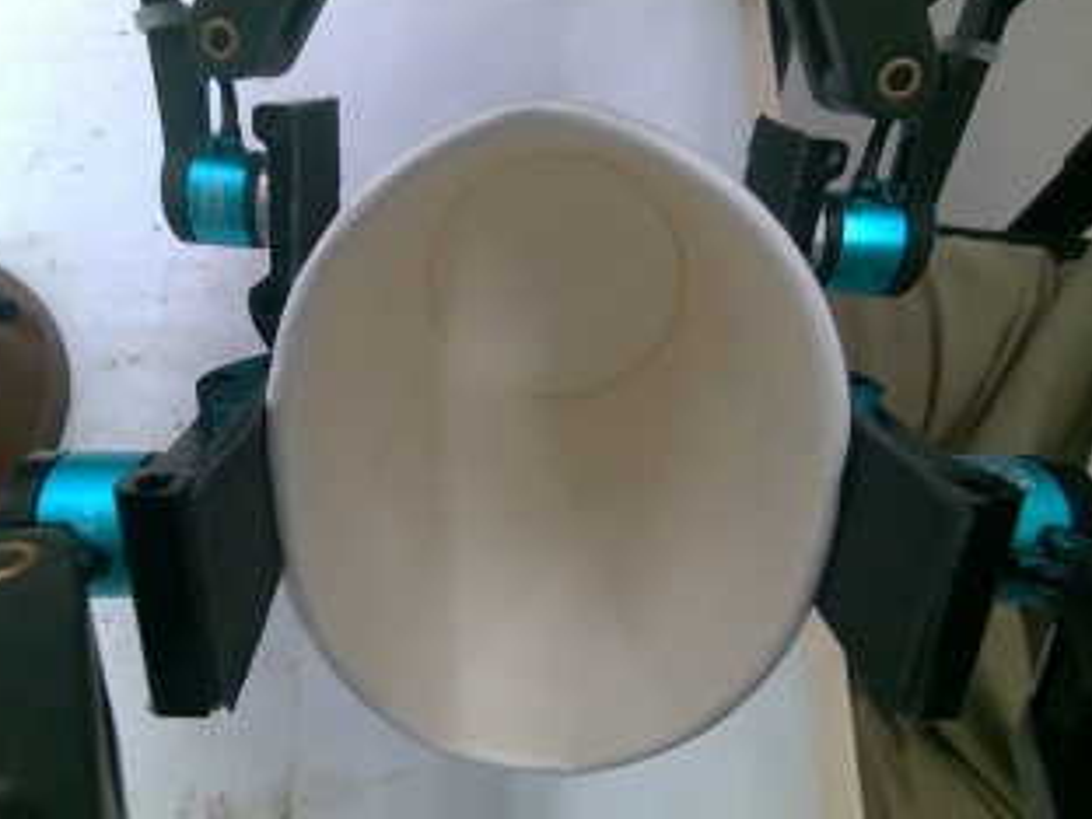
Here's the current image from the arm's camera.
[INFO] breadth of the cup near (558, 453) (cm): 6.2
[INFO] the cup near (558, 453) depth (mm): 128
